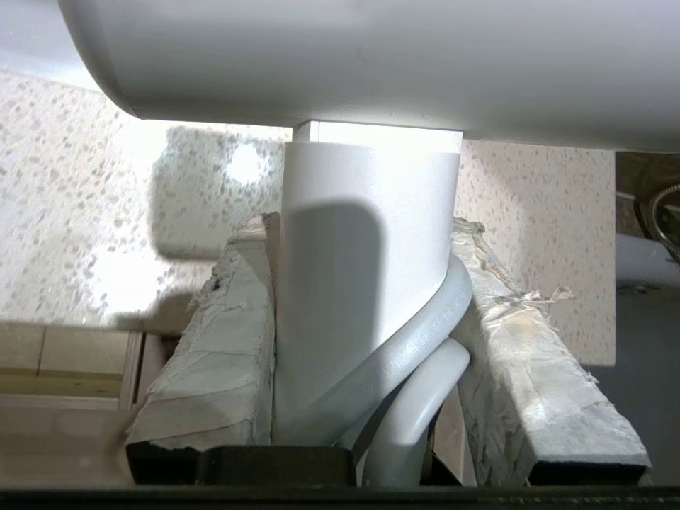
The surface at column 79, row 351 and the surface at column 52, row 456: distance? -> 16.4 cm.
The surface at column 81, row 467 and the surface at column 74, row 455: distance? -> 2.3 cm.
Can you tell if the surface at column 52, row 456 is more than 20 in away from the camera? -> Yes.
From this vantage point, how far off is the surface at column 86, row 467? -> 70.8 cm.
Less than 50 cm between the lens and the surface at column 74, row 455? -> No.
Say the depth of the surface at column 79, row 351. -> 74.0 cm.
